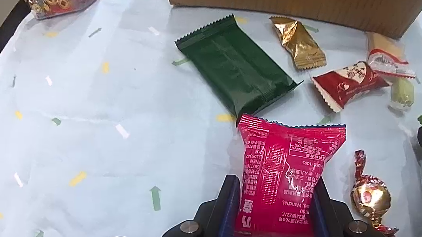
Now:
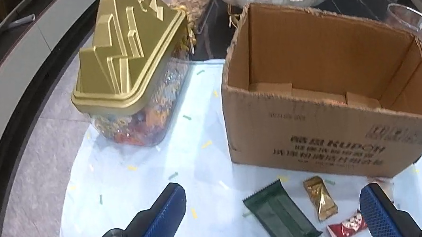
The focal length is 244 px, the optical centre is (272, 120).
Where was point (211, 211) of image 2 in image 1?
[129, 63]
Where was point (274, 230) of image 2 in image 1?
[219, 77]
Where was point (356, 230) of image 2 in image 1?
[359, 83]
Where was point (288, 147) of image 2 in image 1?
out of view
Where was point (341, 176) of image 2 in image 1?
[328, 24]
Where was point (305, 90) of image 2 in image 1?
out of view
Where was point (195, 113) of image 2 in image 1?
out of view
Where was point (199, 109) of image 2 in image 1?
out of view
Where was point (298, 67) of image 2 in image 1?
out of view
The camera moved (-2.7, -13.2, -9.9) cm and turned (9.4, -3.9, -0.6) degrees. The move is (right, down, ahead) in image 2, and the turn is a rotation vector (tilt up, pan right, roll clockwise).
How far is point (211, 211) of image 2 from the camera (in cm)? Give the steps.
Match in image 1: (129, 63)
Lens distortion: too large to triangulate
Estimated depth ≈ 27.9 cm
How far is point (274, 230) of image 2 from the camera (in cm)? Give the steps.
Match in image 1: (219, 77)
Lens distortion: too large to triangulate
Estimated depth ≈ 26.5 cm
